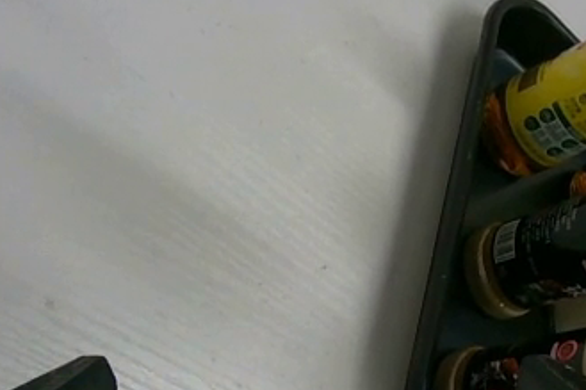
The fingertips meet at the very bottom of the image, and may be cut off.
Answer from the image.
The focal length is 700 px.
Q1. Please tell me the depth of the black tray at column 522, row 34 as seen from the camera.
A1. 33.4 cm from the camera.

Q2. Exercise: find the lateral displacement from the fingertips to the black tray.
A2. 9.6 cm to the right, roughly.

